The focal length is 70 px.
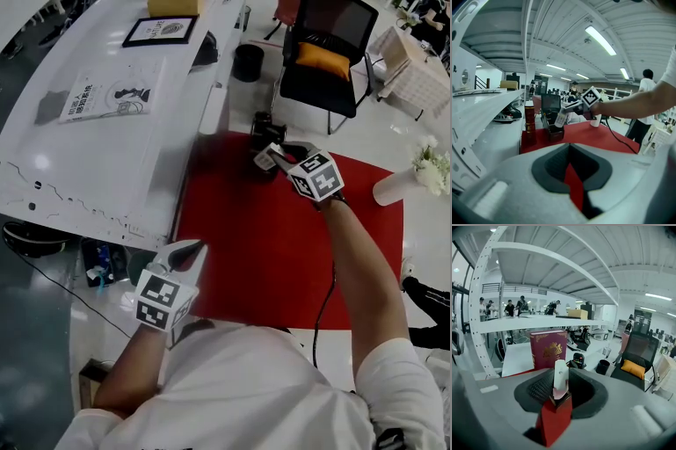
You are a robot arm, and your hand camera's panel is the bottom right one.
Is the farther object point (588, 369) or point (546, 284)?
point (588, 369)

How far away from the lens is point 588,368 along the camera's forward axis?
3.733 feet

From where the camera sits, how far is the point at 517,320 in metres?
0.264

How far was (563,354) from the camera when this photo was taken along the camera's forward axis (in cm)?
33.5

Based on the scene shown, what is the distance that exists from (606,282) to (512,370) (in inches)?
78.00

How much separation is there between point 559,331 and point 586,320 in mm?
375

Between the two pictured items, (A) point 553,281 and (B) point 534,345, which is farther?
(A) point 553,281

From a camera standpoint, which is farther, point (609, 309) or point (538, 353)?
point (609, 309)

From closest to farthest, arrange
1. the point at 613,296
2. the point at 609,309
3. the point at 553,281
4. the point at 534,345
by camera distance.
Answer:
the point at 534,345 < the point at 553,281 < the point at 613,296 < the point at 609,309

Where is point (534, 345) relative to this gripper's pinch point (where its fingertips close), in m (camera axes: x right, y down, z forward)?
(-0.100, -0.022, 0.125)

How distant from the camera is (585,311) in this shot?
58.3 centimetres

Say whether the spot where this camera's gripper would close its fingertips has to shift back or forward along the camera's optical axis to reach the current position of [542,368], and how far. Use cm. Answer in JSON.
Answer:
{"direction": "forward", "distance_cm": 17.1}

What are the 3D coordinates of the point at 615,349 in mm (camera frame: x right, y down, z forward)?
(2137, 478, 2362)

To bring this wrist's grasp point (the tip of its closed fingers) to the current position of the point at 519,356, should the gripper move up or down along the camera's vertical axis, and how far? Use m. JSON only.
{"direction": "down", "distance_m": 0.133}

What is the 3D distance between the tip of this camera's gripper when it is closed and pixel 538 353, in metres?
0.170

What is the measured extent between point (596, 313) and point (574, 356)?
1782mm

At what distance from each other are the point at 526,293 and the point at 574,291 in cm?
551.7

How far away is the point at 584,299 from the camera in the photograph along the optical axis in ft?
4.124

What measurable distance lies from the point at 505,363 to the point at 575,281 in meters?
1.067

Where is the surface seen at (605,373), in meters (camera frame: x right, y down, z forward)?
(0.883, 0.759, 1.186)

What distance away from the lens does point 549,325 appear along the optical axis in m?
0.372

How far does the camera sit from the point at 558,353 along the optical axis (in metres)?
0.313

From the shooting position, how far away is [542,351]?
259 millimetres

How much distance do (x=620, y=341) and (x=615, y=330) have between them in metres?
1.038

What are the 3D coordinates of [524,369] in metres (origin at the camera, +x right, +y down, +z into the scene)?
(-0.295, 0.240, 0.435)

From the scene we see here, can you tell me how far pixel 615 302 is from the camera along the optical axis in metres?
1.018

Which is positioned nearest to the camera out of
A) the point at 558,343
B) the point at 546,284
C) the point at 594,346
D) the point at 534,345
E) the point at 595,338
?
the point at 534,345
